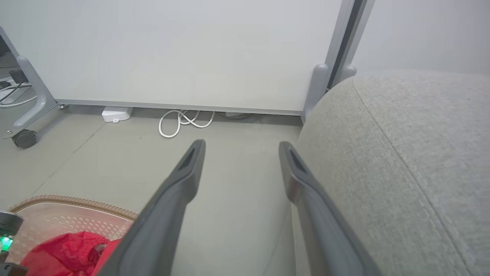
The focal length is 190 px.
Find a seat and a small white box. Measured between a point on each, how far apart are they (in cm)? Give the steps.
Seat: at (402, 153), depth: about 14.5 cm
Small white box: at (115, 114), depth: about 70.6 cm
Difference in the image plane: about 62.3 cm
Depth difference = 70.6 - 14.5 = 56.1 cm
Total distance = sqrt(difference in the image plane^2 + depth difference^2) = sqrt(62.3^2 + 56.1^2) = 83.8 cm
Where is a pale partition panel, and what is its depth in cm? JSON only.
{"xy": [172, 50], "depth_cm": 53.6}
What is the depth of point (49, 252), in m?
0.308
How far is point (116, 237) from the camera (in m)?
0.339
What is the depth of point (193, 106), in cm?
66.3
